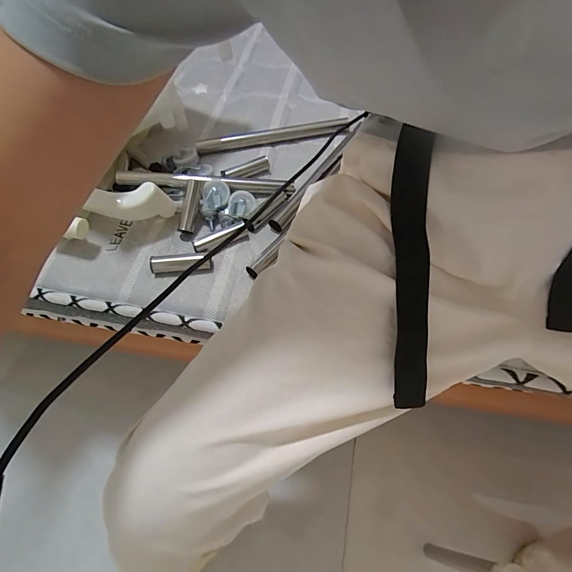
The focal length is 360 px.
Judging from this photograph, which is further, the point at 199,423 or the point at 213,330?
the point at 213,330

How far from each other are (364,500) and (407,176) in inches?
24.21

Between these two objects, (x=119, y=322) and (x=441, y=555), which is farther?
(x=441, y=555)

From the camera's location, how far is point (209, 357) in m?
0.299

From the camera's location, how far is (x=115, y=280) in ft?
1.498

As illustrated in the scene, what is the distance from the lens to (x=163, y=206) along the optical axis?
48.4cm

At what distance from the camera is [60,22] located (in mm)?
146

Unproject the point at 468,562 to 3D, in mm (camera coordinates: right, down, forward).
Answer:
(290, 440, 572)

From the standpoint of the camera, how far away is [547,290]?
0.355 metres

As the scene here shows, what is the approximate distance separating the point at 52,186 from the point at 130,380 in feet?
2.541

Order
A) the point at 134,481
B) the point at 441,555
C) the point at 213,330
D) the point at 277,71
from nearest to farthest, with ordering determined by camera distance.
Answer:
the point at 134,481 < the point at 213,330 < the point at 441,555 < the point at 277,71

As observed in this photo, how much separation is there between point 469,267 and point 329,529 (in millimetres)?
552

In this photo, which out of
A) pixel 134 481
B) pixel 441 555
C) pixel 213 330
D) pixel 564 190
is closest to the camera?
pixel 134 481

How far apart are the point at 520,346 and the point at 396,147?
219mm

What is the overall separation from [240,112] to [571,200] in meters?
0.543

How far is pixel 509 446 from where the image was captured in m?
0.700

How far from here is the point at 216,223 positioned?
0.504 m

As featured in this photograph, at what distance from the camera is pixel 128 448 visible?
10.98 inches

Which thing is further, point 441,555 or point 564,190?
point 441,555

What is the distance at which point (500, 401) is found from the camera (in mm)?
731

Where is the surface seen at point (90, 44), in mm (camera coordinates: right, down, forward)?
(-82, -101, 151)

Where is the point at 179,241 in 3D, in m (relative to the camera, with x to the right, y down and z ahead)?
(-0.145, -0.061, 0.490)

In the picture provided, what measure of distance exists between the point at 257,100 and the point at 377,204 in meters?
0.454
